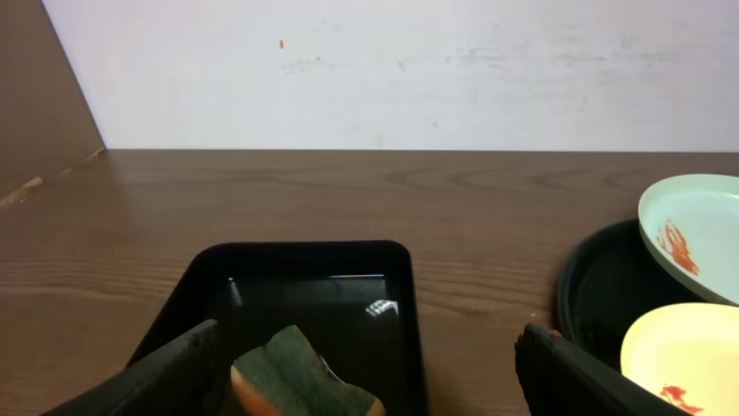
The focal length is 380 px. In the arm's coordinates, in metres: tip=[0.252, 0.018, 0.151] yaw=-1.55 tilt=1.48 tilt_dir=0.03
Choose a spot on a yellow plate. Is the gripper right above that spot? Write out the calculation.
Yellow plate: pixel (681, 341)
Going straight down, the gripper lands: below the image
Error right in the image ≈ 0.220 m
Error up in the image ≈ 0.117 m
Image right, in the arm's axes = (cos(yaw), sin(yaw)) = (cos(-1.55), sin(-1.55)) = (0.021, -1.000)
Image up, in the arm's axes = (-sin(yaw), cos(yaw)) = (1.000, 0.021)
Move = error right × image right + error up × image up = 0.220 × (0.021, -1.000) + 0.117 × (1.000, 0.021) = (0.122, -0.218) m
New position = tip + move = (0.252, 0.018) + (0.122, -0.218) = (0.374, -0.200) m
Length of the move = √(0.122² + (-0.218)²) = 0.250 m
Lined up (within 0.02 m)? 0.250 ≥ 0.02, so no
